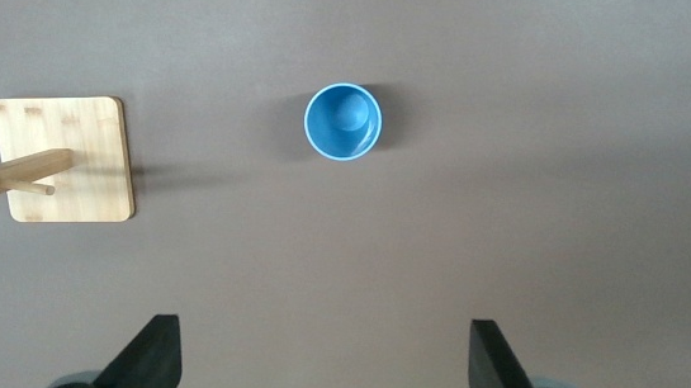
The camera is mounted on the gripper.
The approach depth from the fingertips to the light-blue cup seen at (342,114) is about 44.2 centimetres.
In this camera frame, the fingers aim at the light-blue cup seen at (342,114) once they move up.
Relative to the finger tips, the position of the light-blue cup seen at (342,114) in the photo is higher.
